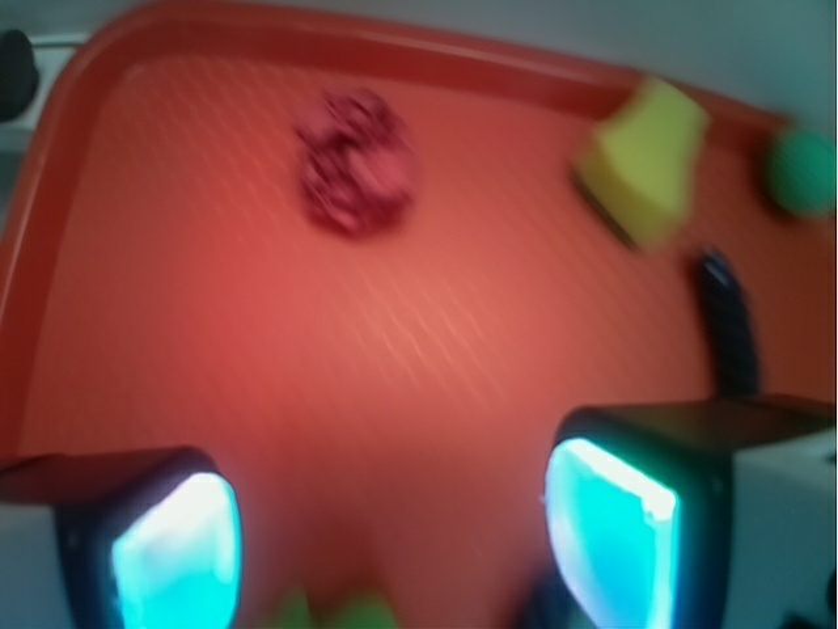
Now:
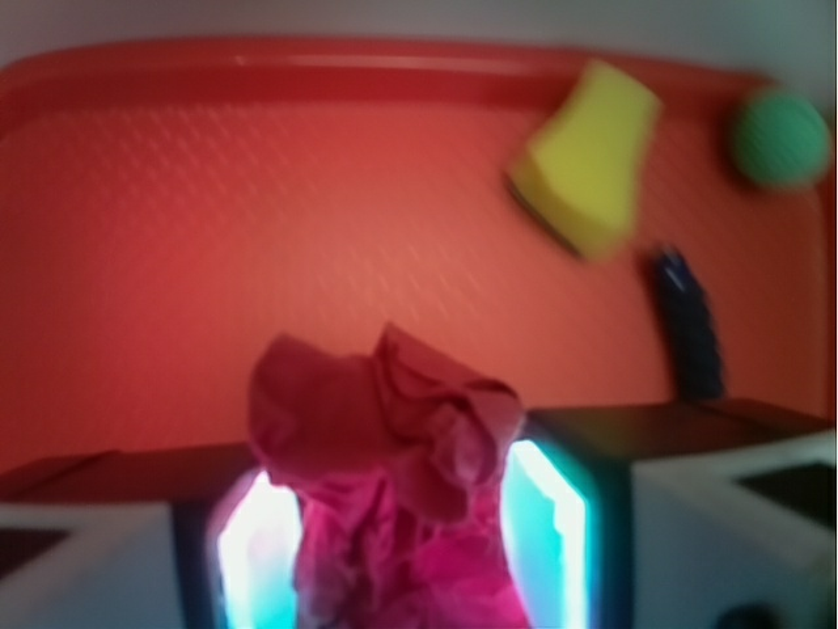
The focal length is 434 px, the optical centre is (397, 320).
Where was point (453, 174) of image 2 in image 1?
[524, 163]
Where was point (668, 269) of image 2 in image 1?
[711, 266]
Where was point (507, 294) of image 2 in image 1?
[563, 271]
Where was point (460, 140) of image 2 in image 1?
[532, 137]
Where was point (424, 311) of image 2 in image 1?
[487, 275]
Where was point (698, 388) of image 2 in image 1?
[737, 382]
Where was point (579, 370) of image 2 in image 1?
[625, 352]
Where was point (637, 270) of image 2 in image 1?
[681, 269]
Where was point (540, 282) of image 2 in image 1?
[593, 266]
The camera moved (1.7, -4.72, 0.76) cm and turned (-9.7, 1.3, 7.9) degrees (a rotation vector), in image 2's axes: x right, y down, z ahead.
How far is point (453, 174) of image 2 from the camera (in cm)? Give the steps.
Same point in image 1: (524, 163)
Lens distortion: small
With the camera's turn undone = (524, 163) rotated by (9.7, -1.3, -7.9) degrees = (494, 58)
Shift in y = 58 - 174 = -116 px
Pixels from centre = 58 - 320 = -262 px
Depth = (focal length · move down - pixels from centre · move ahead) / shift = (434 · (-4.72) - (-262) · 0.76) / (-116) = (-2048.48 - (-199.12)) / (-116) = -1849.36 / (-116) = 15.9 cm
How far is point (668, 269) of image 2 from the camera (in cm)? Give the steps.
Same point in image 1: (711, 266)
Lens distortion: too large to triangulate
Depth by eye ≈ 15.3 cm
